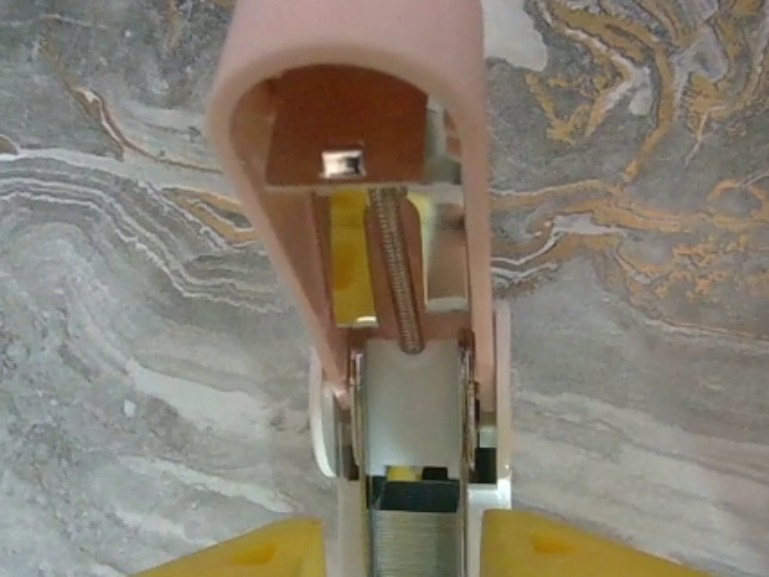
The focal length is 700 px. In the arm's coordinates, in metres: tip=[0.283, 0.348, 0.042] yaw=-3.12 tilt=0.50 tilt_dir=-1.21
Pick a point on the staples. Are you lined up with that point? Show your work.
Staples: pixel (417, 568)
Going straight down, the gripper lands at: (410, 535)
Error right in the image ≈ 0.001 m
Error up in the image ≈ -0.006 m
Image right, in the arm's axes = (cos(yaw), sin(yaw)) = (cos(-3.12), sin(-3.12)) = (-1.000, -0.022)
Image up, in the arm's axes = (-sin(yaw), cos(yaw)) = (0.022, -1.000)
Move = error right · image right + error up · image up = 0.001 · (-1.000, -0.022) + (-0.006) · (0.022, -1.000) = (-0.001, 0.006) m
Goal = tip + move = (0.283, 0.348) + (-0.001, 0.006) = (0.282, 0.354) m
Length of the move = √((-0.001)² + 0.006²) = 0.006 m
Lined up (within 0.02 m)? 0.006 < 0.02, so yes
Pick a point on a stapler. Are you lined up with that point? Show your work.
Stapler: pixel (412, 390)
Going straight down, the gripper lands at: (410, 535)
Error right in the image ≈ 0.001 m
Error up in the image ≈ 0.020 m
Image right, in the arm's axes = (cos(yaw), sin(yaw)) = (cos(-3.12), sin(-3.12)) = (-1.000, -0.022)
Image up, in the arm's axes = (-sin(yaw), cos(yaw)) = (0.022, -1.000)
Move = error right · image right + error up · image up = 0.001 · (-1.000, -0.022) + 0.020 · (0.022, -1.000) = (-0.001, -0.020) m
Goal = tip + move = (0.283, 0.348) + (-0.001, -0.020) = (0.282, 0.328) m
Length of the move = √((-0.001)² + (-0.020)²) = 0.02002 m
Lined up (within 0.02 m)? 0.02002 ≥ 0.02, so no
